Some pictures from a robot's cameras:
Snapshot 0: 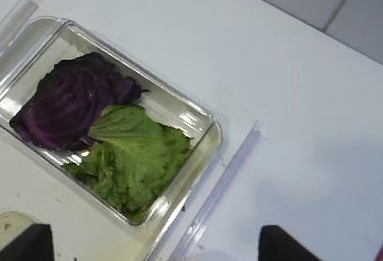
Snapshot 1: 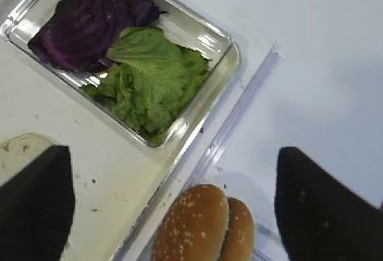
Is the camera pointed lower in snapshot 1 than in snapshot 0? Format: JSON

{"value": "yes"}

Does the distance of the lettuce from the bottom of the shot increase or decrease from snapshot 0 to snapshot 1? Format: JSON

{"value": "increase"}

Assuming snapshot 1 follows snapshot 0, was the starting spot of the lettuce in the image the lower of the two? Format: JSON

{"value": "yes"}

